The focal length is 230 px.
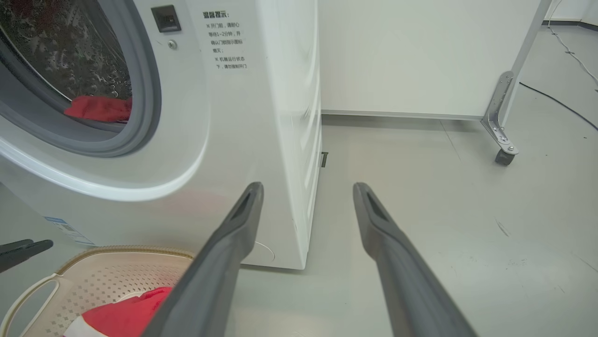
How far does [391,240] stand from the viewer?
72 mm

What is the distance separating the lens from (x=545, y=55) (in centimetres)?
130.7

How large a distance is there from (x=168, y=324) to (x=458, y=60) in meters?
0.839

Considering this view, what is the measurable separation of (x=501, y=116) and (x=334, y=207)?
64.6cm

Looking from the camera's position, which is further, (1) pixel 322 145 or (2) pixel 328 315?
(1) pixel 322 145

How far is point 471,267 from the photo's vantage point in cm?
44.6

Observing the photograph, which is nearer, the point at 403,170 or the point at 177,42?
the point at 177,42

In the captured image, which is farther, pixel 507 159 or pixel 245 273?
pixel 507 159

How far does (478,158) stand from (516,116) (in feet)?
1.210

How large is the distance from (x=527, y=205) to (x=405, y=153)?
0.323 m

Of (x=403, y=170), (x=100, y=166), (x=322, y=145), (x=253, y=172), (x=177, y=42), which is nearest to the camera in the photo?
(x=177, y=42)

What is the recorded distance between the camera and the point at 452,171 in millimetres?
654

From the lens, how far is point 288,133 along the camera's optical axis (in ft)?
0.861

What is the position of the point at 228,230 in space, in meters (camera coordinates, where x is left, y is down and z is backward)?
(0.023, 0.021, -0.075)

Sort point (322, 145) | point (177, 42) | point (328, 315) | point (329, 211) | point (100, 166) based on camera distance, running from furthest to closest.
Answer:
point (322, 145)
point (329, 211)
point (328, 315)
point (100, 166)
point (177, 42)

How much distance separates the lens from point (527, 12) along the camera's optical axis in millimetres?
535

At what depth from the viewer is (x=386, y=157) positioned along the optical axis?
0.716m

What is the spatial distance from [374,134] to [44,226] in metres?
1.044

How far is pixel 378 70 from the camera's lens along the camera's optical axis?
70.9 centimetres

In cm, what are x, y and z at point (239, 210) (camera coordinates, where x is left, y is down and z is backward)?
(2.2, 1.6, -8.6)

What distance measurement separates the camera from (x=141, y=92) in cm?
24.0

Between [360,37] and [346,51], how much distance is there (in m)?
0.053

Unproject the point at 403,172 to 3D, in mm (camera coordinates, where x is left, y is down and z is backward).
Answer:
(-305, 14, -662)
